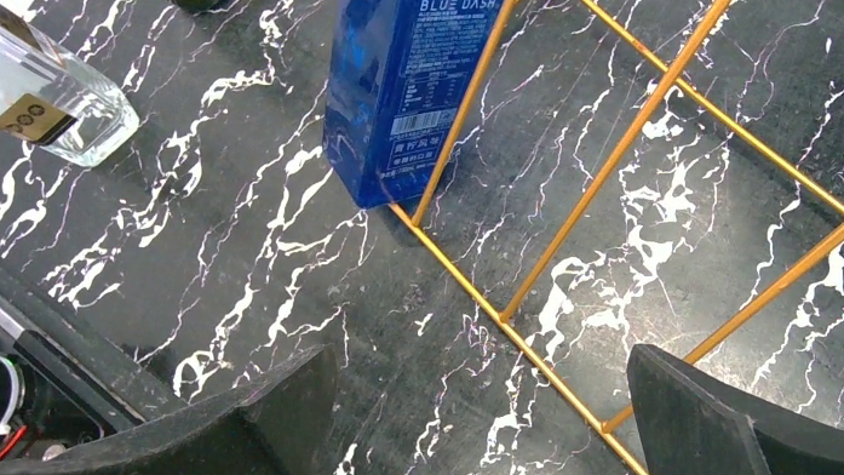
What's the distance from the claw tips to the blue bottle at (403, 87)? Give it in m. Around 0.163 metres, I'd say.
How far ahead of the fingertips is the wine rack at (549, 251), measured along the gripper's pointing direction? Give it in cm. 10.3 centimetres or so.
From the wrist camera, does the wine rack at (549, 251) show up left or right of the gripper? The wine rack at (549, 251)? right.
